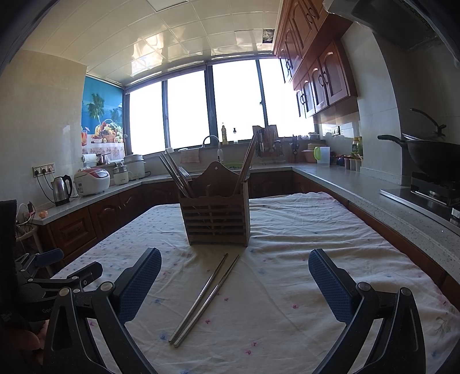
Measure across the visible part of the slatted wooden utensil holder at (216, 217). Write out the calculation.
True span ≈ 18.9 cm
Edges: (211, 162), (216, 243)
Span in the image = √((216 − 211)² + (243 − 162)²) = 81 px
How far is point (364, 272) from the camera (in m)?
0.218
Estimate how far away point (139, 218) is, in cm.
62.7
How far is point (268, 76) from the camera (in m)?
1.865
